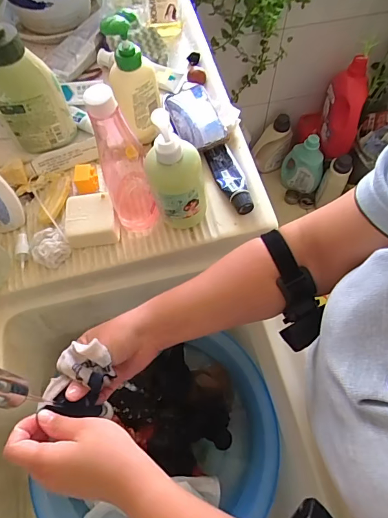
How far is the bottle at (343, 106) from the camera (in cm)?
150.5
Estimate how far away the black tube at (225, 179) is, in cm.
56.0
